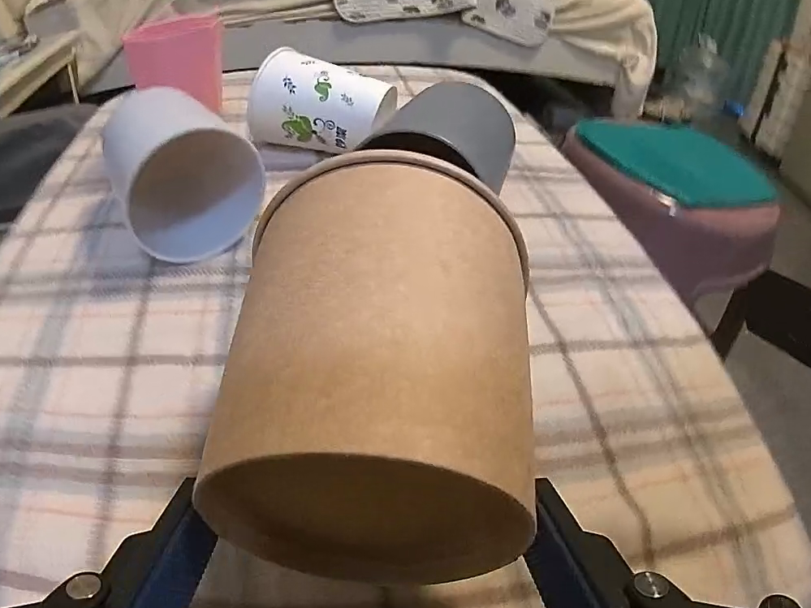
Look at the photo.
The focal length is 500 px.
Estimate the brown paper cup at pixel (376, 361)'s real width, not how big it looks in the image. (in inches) 2.4 inches.
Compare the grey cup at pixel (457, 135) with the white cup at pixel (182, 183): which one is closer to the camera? The grey cup.
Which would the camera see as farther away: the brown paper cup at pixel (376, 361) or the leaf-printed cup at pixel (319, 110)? The leaf-printed cup.
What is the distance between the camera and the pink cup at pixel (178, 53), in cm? 25.6 centimetres.
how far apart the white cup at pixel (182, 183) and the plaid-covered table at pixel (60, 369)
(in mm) 114 millimetres.
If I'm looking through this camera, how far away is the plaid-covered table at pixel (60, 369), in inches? 7.5 inches.
